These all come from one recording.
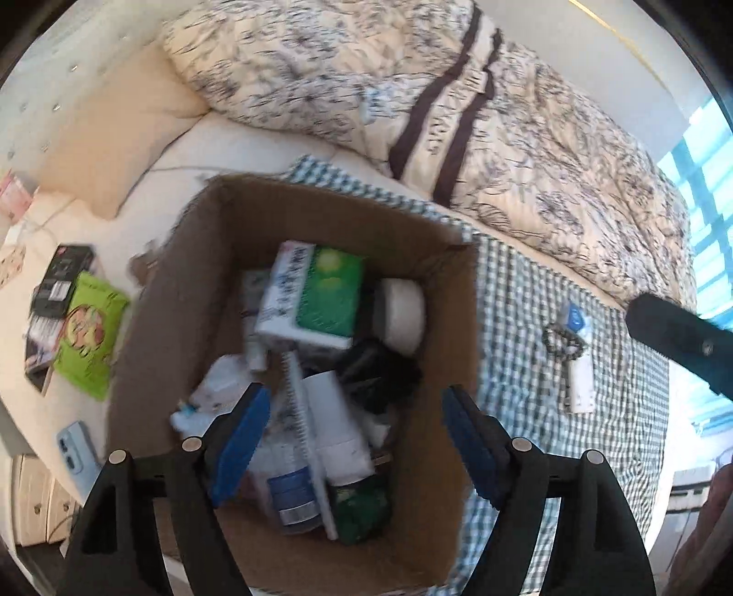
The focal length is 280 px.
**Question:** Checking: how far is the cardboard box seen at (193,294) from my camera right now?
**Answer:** 203mm

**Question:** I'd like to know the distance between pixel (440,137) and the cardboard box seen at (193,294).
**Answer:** 420mm

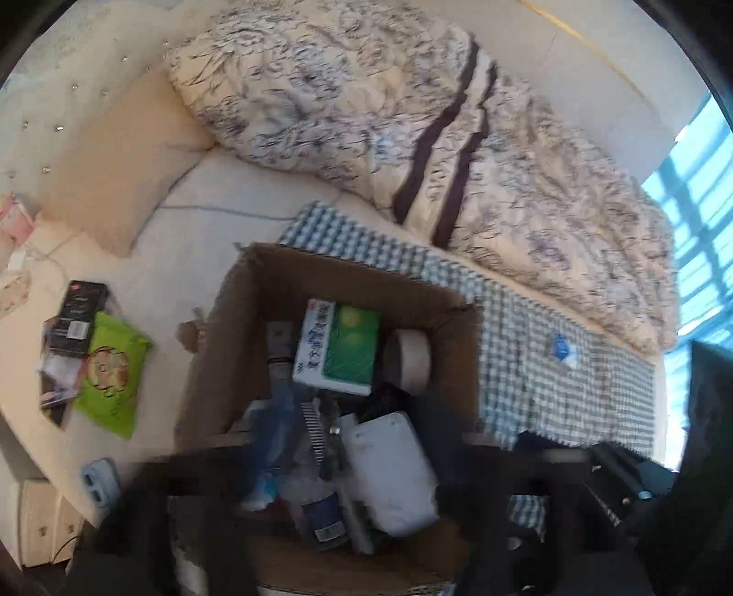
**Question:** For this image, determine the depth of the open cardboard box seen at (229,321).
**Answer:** 220mm

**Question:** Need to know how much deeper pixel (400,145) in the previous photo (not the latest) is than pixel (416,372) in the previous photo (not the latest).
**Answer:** 126mm

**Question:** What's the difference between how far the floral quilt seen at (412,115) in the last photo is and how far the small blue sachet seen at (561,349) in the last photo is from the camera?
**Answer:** 65mm

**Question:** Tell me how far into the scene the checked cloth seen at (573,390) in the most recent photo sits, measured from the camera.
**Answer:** 401mm

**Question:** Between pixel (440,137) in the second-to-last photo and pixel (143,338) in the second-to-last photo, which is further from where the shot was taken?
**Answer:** pixel (440,137) in the second-to-last photo

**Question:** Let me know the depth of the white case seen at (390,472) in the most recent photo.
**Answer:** 216mm

